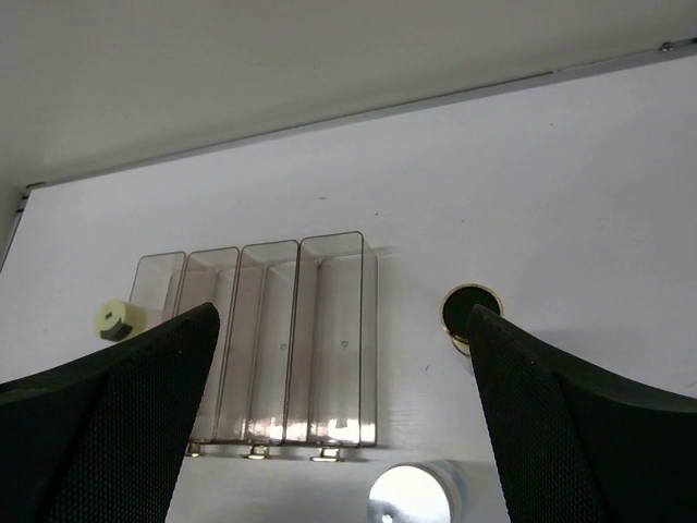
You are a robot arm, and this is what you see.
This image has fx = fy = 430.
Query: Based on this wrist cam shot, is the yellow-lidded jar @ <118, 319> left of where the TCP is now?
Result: Yes.
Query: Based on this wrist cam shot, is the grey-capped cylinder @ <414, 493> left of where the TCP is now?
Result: No.
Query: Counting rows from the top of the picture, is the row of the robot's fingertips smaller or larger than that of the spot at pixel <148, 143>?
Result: Larger.
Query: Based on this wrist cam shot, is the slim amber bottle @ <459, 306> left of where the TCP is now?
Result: No.
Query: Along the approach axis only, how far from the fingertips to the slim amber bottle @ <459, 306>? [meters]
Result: Approx. 0.088 meters.
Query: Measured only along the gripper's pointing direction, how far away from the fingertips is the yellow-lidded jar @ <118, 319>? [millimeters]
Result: 170 millimeters forward.
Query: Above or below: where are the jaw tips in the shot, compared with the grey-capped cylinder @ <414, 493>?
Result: Above.
